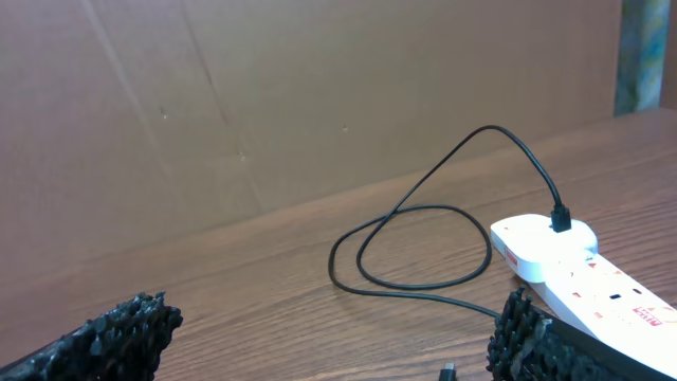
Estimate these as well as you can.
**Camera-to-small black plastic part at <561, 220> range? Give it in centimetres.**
28.8 cm

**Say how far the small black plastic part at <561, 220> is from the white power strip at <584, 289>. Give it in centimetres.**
5.7 cm

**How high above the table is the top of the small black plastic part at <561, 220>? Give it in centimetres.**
8.3 cm

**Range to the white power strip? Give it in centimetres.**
27.3 cm

